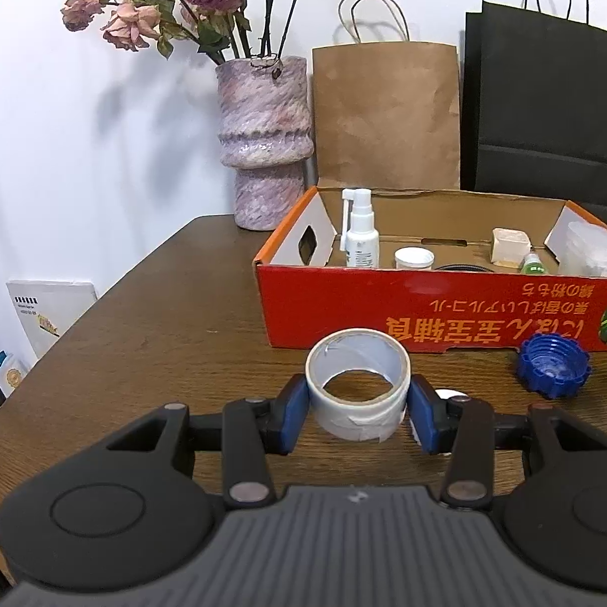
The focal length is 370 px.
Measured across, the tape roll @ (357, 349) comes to 39 mm.
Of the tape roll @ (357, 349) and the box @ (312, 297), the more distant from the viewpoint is the box.
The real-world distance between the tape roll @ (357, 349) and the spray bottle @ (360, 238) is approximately 164 mm.
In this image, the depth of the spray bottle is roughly 315 mm.
